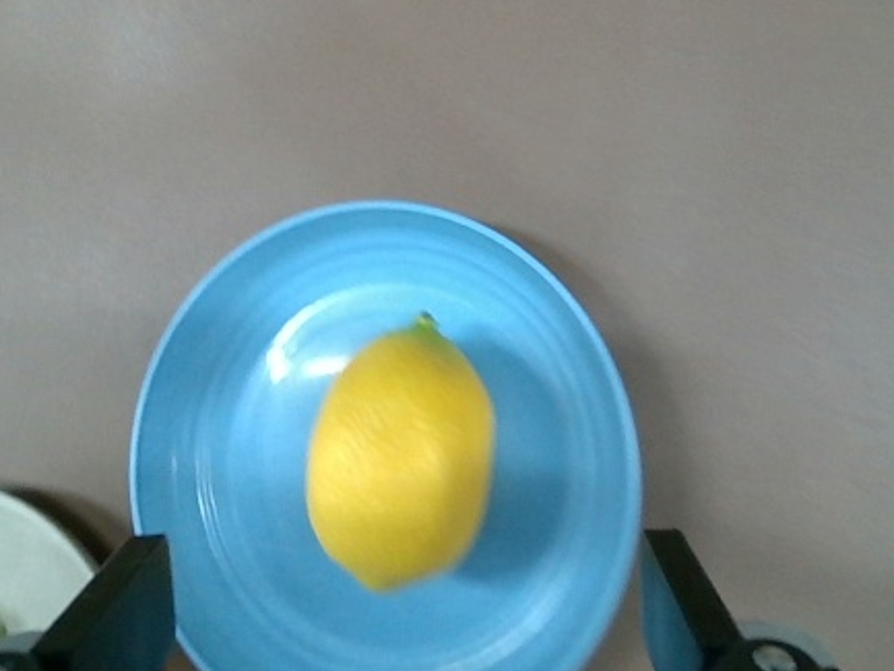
Using the gripper's own axes, the move from the fingertips to the blue plate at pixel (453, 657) is 0.9 cm to the right, 9.9 cm down and 11.1 cm forward.
To line the gripper up with the lemon, it needs to move 0.8 cm to the left.
For the fingertips to be even with the lemon, the arm must advance 8.4 cm.
